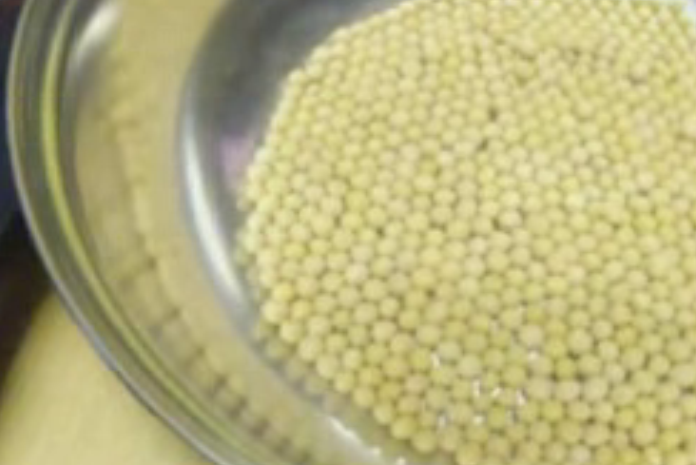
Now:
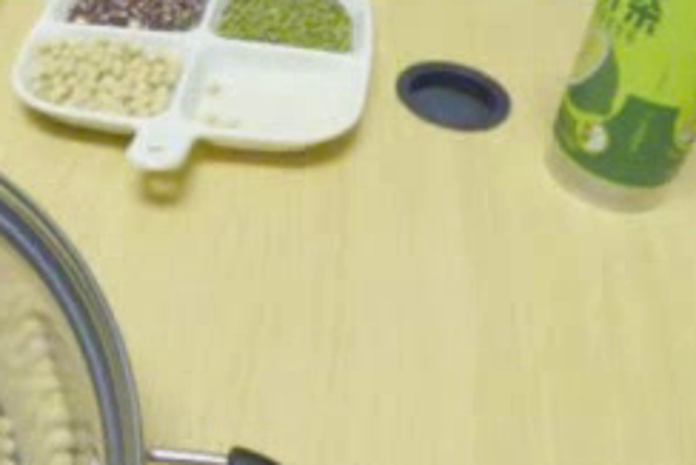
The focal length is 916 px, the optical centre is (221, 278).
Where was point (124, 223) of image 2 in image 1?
out of view
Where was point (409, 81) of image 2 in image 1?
out of view
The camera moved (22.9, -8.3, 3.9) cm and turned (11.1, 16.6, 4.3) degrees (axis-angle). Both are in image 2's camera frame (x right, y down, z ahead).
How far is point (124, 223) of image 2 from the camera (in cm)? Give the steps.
In image 1: out of view, so can't triangulate
Depth ~ 35.9 cm
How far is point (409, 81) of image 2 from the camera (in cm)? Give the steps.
In image 1: out of view, so can't triangulate
Depth ~ 43.3 cm
